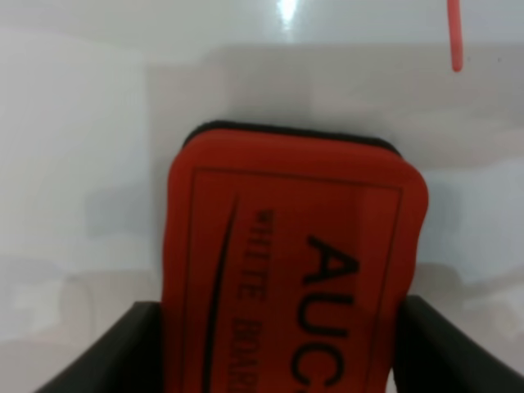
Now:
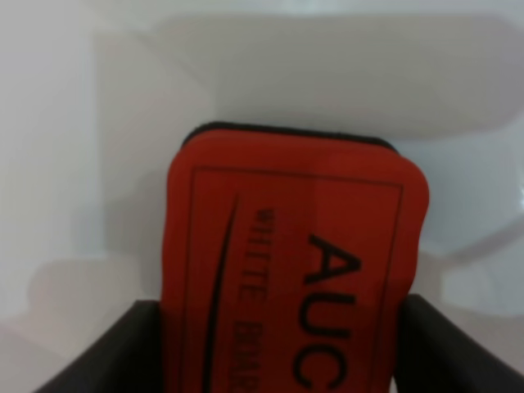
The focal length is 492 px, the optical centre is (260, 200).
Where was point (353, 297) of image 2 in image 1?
moved
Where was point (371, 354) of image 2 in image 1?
moved
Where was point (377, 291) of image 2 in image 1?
moved
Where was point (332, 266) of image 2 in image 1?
moved
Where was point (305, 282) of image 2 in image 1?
moved
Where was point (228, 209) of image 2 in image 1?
moved
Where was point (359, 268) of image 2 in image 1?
moved
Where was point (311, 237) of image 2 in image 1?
moved
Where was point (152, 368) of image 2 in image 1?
on the gripper
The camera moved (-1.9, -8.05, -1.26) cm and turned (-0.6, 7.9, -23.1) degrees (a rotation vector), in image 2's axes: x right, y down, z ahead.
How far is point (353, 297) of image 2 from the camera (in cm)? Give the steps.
Match in image 1: it moved, so can't triangulate
Estimated depth ≈ 11.0 cm
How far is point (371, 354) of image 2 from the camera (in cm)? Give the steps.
Match in image 1: it moved, so can't triangulate
Estimated depth ≈ 11.3 cm
